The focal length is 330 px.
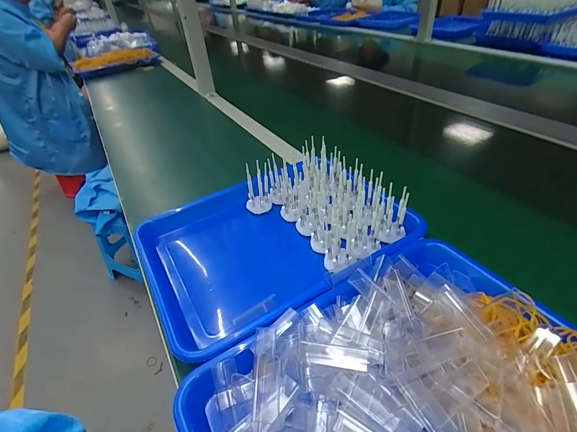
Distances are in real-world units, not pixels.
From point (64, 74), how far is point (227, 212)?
182.4 cm

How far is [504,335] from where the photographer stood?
293mm

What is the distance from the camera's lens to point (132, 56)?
1442 mm

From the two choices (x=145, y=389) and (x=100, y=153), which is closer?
(x=145, y=389)

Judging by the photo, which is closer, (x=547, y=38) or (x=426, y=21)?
(x=547, y=38)

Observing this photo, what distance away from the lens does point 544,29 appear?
3.659 feet

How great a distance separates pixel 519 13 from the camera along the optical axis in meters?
1.14

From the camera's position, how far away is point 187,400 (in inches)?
10.94

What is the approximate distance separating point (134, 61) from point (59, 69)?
672 millimetres

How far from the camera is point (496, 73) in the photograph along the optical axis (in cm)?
126.4

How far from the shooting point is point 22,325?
4.419 feet

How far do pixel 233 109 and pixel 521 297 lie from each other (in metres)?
0.82

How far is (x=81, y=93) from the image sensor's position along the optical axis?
6.061 ft

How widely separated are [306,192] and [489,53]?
46.42 inches

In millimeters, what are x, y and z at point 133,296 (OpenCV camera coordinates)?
(-660, 344, 1398)

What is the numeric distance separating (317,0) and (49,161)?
2032mm

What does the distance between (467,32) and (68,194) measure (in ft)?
7.82

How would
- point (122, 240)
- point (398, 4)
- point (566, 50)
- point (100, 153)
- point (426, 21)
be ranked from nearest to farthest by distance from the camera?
point (566, 50) → point (426, 21) → point (122, 240) → point (100, 153) → point (398, 4)

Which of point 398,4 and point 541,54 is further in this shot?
point 398,4

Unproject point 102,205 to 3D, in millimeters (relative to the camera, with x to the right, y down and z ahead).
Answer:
(-650, -37, 1145)

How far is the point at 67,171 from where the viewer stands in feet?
6.60

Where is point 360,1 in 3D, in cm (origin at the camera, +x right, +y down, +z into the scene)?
(49.8, -147.8, 226.3)

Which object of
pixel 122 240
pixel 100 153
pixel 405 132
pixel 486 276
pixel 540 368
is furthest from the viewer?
pixel 100 153
